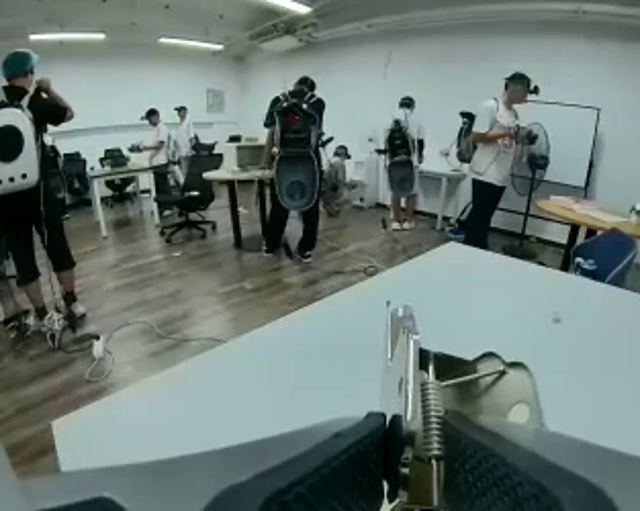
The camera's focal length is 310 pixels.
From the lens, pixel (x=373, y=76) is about 4.5 m away.
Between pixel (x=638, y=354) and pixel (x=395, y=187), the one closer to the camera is pixel (x=638, y=354).
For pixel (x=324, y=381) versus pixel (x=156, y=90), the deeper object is pixel (x=156, y=90).
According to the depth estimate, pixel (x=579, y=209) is 1.6 m from the camera.
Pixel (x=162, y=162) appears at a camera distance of 4.5 m.
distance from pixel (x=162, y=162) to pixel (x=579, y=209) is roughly 5.1 m
